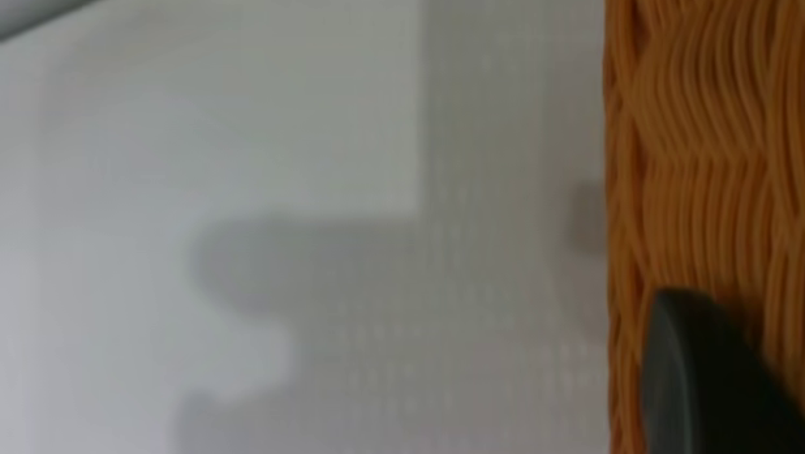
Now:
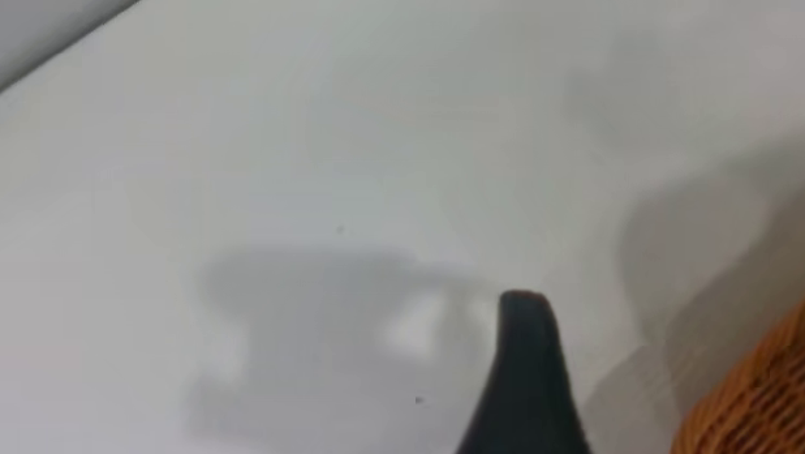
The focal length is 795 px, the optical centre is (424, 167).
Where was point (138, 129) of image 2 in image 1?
[417, 14]
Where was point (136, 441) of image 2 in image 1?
[356, 416]
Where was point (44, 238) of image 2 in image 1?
[281, 127]
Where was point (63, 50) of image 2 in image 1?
out of view
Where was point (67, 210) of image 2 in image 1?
[314, 98]
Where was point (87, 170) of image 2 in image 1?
[347, 53]
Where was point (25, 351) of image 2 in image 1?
[234, 267]
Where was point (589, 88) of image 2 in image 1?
out of view
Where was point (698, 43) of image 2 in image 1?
out of view
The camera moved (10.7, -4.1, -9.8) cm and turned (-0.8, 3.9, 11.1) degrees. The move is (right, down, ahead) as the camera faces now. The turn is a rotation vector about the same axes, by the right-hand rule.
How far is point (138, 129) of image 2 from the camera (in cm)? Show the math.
In image 1: (417, 14)
Lens distortion: small
Corrected for the turn = (417, 14) rotated by (0.8, -3.9, -11.1) degrees = (332, 11)
Disparity in x = 332 − 138 = 194 px
Pixels from centre = 332 − 424 = -92 px
Depth = (focal length × move right − pixels from centre × move ahead) ÷ disparity = (795 × 10.7 − (-92) × (-9.8)) ÷ 194 = (8506.5 − 901.6) ÷ 194 = 7604.9 ÷ 194 = 39.2 cm
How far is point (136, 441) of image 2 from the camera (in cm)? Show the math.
In image 1: (356, 416)
Lens distortion: small
Corrected for the turn = (356, 416) rotated by (0.8, -3.9, -11.1) degrees = (350, 419)
Disparity in x = 350 − 136 = 214 px
Pixels from centre = 350 − 424 = -74 px
Depth = (focal length × move right − pixels from centre × move ahead) ÷ disparity = (795 × 10.7 − (-74) × (-9.8)) ÷ 214 = (8506.5 − 725.2) ÷ 214 = 7781.3 ÷ 214 = 36.4 cm
